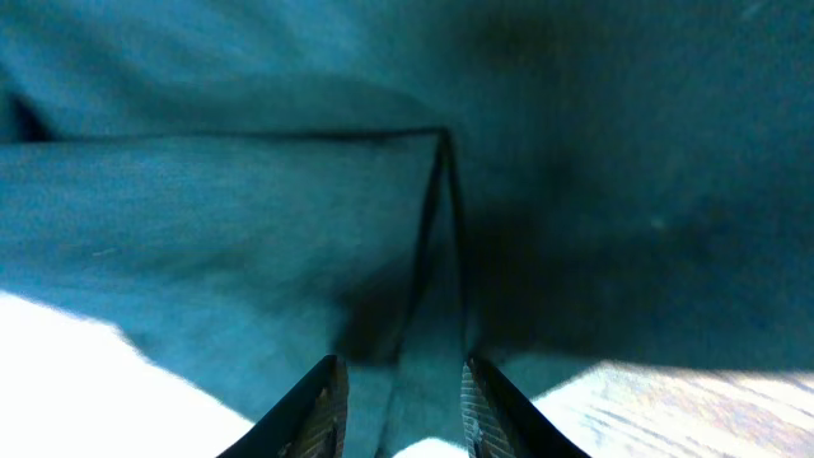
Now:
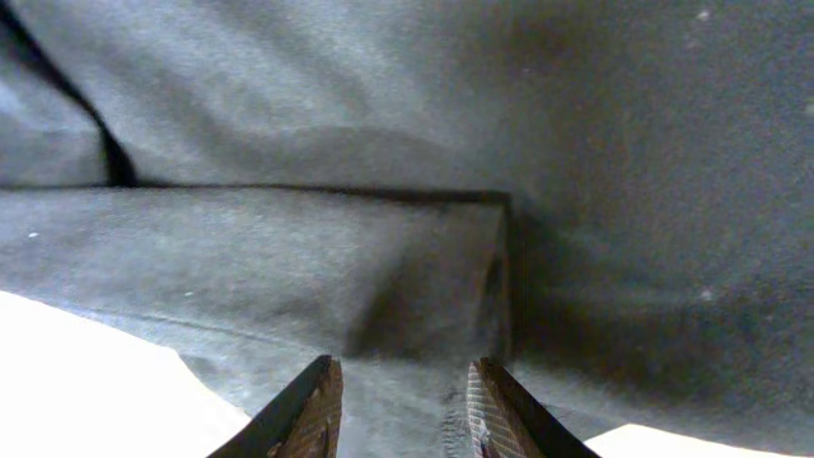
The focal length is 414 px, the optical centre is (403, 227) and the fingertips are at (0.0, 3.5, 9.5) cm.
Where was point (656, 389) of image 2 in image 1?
[610, 321]
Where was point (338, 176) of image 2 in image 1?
[266, 121]
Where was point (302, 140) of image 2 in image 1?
[225, 87]
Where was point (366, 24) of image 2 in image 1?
out of view
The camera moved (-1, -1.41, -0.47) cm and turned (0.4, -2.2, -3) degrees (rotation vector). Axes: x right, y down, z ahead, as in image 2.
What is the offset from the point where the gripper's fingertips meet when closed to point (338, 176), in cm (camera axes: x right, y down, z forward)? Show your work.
Match in image 1: (266, 121)
Lens distortion: small
Without the rotation = (266, 121) rotated by (-0.4, 2.2, 3) degrees = (289, 119)
Shift in y = 119 - 176 = -57 px
Pixels from centre = 119 - 227 = -108 px
Depth = (focal length * move down - pixels from centre * move ahead) / shift = (414 * (-1.41) - (-108) * (-0.47)) / (-57) = (-583.74 - 50.76) / (-57) = -634.5 / (-57) = 11.1 cm
Right of the camera = (x - centre x) * depth / focal length = (338 - 403) * 11.1 / 414 = -1.7 cm
Down from the camera = (y - centre y) * depth / focal length = (176 - 227) * 11.1 / 414 = -1.4 cm
From the fingertips = (right, down, depth) - fingertips = (-1.7, -1.4, 11.1) - (0.0, 3.5, 9.5) = (-1.7, -4.9, 1.6) cm
Between the fingers? no
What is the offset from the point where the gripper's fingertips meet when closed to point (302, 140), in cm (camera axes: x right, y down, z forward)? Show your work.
Match in image 1: (225, 87)
Lens distortion: small
Without the rotation = (225, 87) rotated by (-0.4, 2.2, 3) degrees = (251, 84)
Shift in y = 84 - 140 = -56 px
Pixels from centre = 84 - 227 = -143 px
Depth = (focal length * move down - pixels from centre * move ahead) / shift = (414 * (-1.41) - (-143) * (-0.47)) / (-56) = (-583.74 - 67.21) / (-56) = -650.95 / (-56) = 11.6 cm
Right of the camera = (x - centre x) * depth / focal length = (302 - 403) * 11.6 / 414 = -2.8 cm
Down from the camera = (y - centre y) * depth / focal length = (140 - 227) * 11.6 / 414 = -2.4 cm
From the fingertips = (right, down, depth) - fingertips = (-2.8, -2.4, 11.6) - (0.0, 3.5, 9.5) = (-2.8, -5.9, 2.1) cm
Between the fingers? no
